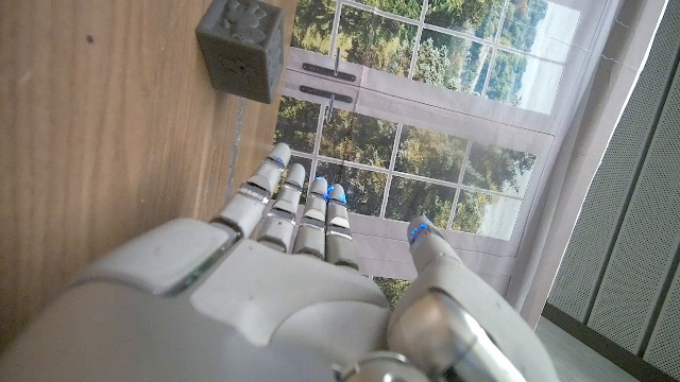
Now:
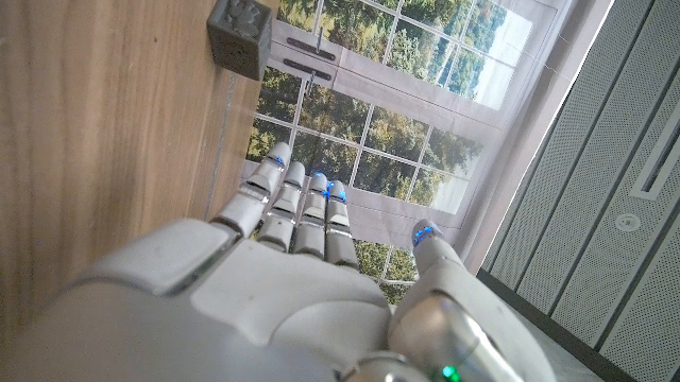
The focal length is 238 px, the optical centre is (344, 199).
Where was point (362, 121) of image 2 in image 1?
[390, 143]
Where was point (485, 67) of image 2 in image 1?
[527, 67]
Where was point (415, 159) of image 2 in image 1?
[455, 180]
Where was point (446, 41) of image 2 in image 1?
[479, 45]
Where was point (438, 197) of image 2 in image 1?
[486, 222]
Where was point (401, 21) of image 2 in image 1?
[425, 30]
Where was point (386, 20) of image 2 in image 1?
[408, 32]
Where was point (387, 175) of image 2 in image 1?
[423, 201]
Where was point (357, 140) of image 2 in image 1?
[386, 165]
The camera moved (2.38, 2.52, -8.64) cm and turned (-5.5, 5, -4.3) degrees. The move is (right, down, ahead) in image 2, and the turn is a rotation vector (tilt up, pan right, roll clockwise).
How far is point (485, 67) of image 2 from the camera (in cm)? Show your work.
Match in image 1: (527, 67)
Lens distortion: small, but non-square pixels can throw off triangulation
Depth by eye ~ 70.4 cm
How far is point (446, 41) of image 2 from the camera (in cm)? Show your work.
Match in image 1: (479, 45)
Lens distortion: small, but non-square pixels can throw off triangulation
Depth by eye ~ 66.9 cm
